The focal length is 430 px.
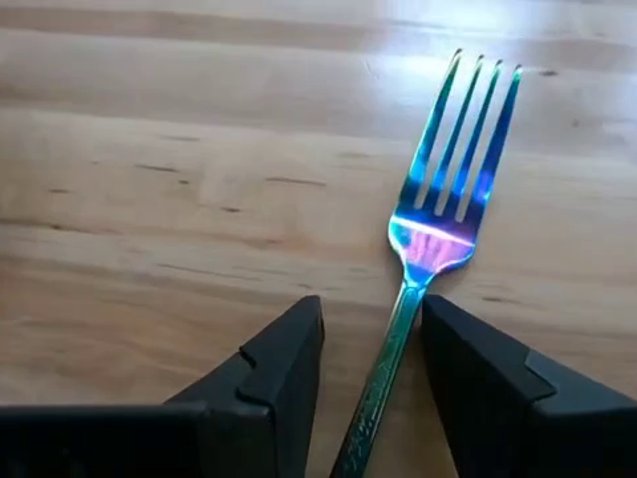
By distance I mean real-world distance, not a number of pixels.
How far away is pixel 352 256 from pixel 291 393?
57 millimetres

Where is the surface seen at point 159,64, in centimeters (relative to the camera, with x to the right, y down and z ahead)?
(-6.0, -6.6, 16.4)

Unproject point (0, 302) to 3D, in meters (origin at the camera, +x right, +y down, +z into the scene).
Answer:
(-0.086, 0.017, 0.119)

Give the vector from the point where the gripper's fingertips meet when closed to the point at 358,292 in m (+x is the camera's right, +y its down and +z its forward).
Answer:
(-0.004, -0.004, 0.004)

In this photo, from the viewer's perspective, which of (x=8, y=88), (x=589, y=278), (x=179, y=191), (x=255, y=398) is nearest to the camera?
(x=255, y=398)

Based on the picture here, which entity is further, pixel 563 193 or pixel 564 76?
pixel 564 76

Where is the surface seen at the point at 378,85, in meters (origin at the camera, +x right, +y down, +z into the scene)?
(0.021, -0.054, 0.150)

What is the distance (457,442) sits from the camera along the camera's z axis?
0.083 metres

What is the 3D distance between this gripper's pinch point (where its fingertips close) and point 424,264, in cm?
1.8

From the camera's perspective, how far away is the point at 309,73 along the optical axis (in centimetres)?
15.7

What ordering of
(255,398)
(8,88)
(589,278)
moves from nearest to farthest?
(255,398), (589,278), (8,88)

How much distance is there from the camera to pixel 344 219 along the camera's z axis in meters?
0.124

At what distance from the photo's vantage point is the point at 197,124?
0.148 m

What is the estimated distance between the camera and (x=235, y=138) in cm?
14.3

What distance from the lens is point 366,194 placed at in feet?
0.419

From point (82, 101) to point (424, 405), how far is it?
5.95 inches

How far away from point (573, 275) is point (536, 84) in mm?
74

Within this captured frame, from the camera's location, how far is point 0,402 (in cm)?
10.5

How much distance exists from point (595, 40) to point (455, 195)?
0.097 m

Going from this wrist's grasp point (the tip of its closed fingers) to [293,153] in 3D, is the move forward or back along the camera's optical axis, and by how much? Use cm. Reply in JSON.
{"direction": "forward", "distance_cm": 3.0}

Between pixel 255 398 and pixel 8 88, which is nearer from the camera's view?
pixel 255 398

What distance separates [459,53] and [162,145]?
0.365ft

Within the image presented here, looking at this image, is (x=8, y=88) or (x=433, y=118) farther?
(x=8, y=88)

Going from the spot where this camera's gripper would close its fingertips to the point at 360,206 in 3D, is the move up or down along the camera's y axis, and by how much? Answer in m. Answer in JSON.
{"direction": "up", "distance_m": 0.028}

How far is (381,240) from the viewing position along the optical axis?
120mm

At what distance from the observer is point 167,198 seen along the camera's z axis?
13.3 cm

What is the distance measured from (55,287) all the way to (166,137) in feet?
0.190
